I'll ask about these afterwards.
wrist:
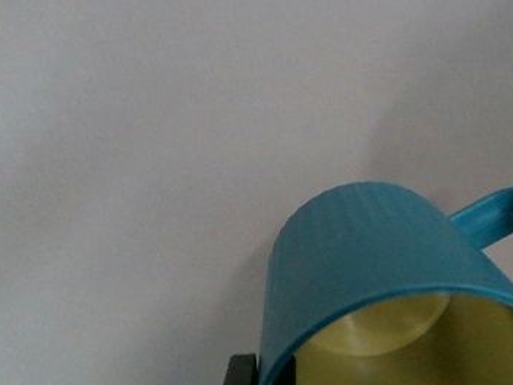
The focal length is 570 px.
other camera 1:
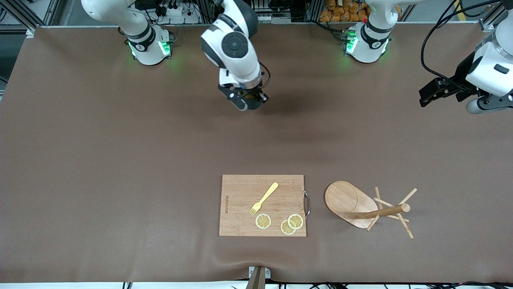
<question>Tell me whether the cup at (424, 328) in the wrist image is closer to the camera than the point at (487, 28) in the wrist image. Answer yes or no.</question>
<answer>Yes.</answer>
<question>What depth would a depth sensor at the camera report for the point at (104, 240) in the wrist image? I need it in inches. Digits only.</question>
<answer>12.8</answer>
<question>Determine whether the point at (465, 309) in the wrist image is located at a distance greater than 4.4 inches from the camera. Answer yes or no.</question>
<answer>Yes.</answer>
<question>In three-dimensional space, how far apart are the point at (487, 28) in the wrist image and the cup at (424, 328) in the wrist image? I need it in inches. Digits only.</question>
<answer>6.2</answer>
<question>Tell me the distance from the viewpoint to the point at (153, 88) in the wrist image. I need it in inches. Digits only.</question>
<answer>11.8</answer>
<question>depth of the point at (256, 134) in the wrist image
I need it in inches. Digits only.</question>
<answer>12.0</answer>
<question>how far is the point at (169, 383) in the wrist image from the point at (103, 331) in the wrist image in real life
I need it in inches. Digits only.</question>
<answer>2.0</answer>
